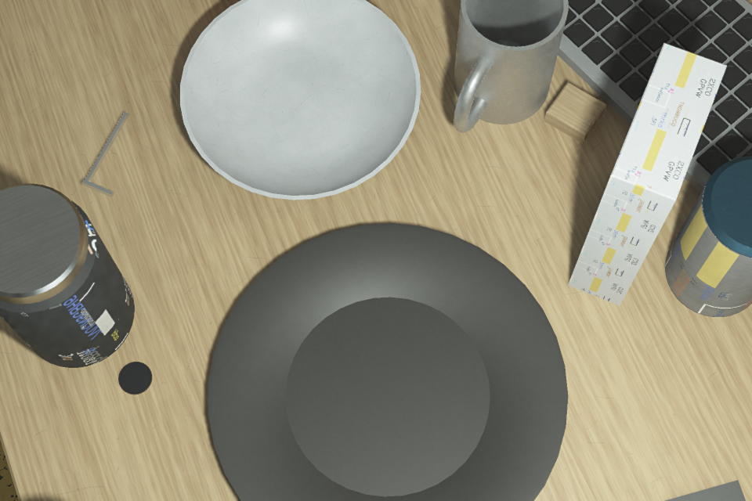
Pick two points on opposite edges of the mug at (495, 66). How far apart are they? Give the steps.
Real size ≈ 6.8 cm
Edges: (455, 66), (554, 66)
Size in pixels = 554 − 455 = 99 px
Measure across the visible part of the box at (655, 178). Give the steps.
Real size ≈ 3.7 cm
Edges: (615, 162), (680, 188)
Size in pixels = √((680 − 615)² + (188 − 162)²) = 70 px
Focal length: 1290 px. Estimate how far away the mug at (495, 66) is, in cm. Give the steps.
Distance from the camera = focal length × real size / size in pixels = 1290 × 6.8 / 99 = 88.6 cm
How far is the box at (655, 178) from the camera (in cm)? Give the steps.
Distance from the camera = focal length × real size / size in pixels = 1290 × 3.7 / 70 = 68.2 cm
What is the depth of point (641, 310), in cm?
86.7
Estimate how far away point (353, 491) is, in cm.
82.2
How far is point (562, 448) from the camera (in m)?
0.834
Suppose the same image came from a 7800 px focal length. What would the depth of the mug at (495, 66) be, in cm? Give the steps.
Distance from the camera = focal length × real size / size in pixels = 7800 × 6.8 / 99 = 535.8 cm
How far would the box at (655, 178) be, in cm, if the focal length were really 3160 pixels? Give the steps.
Distance from the camera = focal length × real size / size in pixels = 3160 × 3.7 / 70 = 167.0 cm
